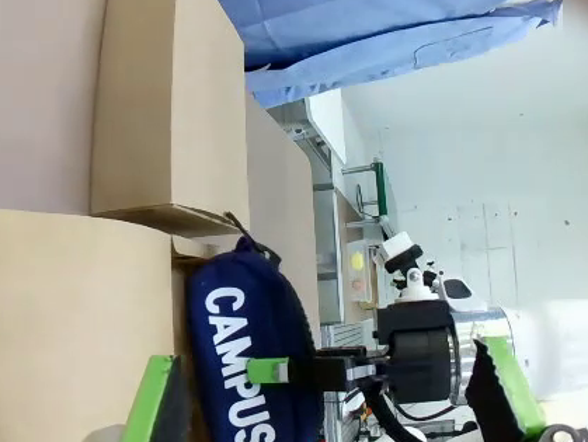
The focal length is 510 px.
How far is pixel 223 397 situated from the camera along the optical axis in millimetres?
438

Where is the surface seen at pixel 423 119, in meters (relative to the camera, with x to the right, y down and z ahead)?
(0.928, -0.730, 3.544)

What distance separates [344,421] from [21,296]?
2026 millimetres

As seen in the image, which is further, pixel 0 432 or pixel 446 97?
pixel 446 97

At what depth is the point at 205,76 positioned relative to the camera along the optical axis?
49.1cm

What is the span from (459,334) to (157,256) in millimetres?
254

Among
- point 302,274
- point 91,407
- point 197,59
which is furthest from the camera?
point 302,274

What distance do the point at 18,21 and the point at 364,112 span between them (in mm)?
3281

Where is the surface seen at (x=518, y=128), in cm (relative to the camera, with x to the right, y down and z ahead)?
(166.1, -69.2, 348.6)

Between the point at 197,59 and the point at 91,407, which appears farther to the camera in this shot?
the point at 197,59

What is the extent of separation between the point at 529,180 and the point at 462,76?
96.1cm

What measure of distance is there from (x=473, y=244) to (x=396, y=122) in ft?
3.41

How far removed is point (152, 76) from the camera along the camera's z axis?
0.43m

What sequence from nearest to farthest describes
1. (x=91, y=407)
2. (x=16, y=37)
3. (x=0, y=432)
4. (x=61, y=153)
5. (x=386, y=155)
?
(x=0, y=432) → (x=91, y=407) → (x=16, y=37) → (x=61, y=153) → (x=386, y=155)

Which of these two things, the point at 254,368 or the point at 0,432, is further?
the point at 254,368

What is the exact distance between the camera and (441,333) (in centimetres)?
40.6

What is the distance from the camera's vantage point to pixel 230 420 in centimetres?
43.3

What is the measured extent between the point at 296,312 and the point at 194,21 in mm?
299

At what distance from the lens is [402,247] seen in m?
0.47

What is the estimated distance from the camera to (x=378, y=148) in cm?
372.6

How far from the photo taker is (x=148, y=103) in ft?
1.41

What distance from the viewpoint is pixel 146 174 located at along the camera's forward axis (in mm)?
420

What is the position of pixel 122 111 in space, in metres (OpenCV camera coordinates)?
(-0.155, -0.099, 0.437)
